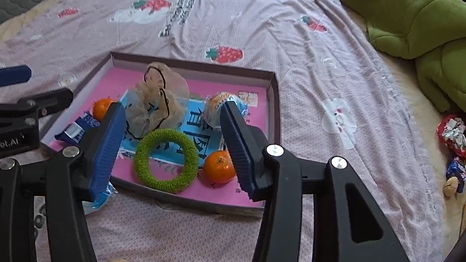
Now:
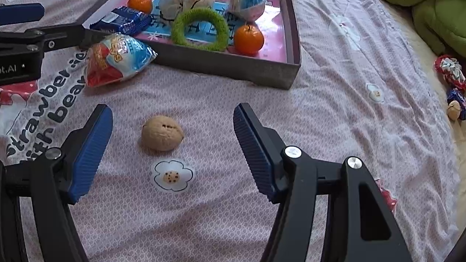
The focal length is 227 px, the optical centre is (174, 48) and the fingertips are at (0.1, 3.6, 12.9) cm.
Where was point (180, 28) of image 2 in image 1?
[144, 158]
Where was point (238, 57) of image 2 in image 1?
[203, 202]
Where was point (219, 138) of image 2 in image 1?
out of view
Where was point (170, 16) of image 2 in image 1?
[135, 132]
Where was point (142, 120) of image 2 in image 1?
[103, 257]
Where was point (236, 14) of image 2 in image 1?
[211, 127]
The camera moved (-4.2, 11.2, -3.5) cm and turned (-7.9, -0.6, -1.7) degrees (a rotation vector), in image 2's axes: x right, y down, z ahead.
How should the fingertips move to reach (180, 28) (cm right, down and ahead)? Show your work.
In image 1: (144, 158)
Lens distortion: too large to triangulate
Estimated depth ≈ 28.4 cm
Right of the camera = (x − centre x) × depth ÷ focal length = (180 − 174) × 28.4 ÷ 227 = 0.8 cm
Down from the camera = (y − centre y) × depth ÷ focal length = (28 − 48) × 28.4 ÷ 227 = -2.5 cm
From the fingertips = (right, down, depth) − fingertips = (0.8, -2.5, 28.4) − (0.1, 3.6, 12.9) = (0.7, -6.1, 15.5) cm
If I closed now, would that point be between the fingertips? no
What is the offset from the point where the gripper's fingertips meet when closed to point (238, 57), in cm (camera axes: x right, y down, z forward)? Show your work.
In image 1: (203, 202)
Lens distortion: too large to triangulate
Estimated depth ≈ 23.3 cm
Right of the camera = (x − centre x) × depth ÷ focal length = (238 − 174) × 23.3 ÷ 227 = 6.6 cm
Down from the camera = (y − centre y) × depth ÷ focal length = (57 − 48) × 23.3 ÷ 227 = 0.9 cm
From the fingertips = (right, down, depth) − fingertips = (6.6, 0.9, 23.3) − (0.1, 3.6, 12.9) = (6.5, -2.7, 10.4) cm
If I closed now, would that point be between the fingertips? no
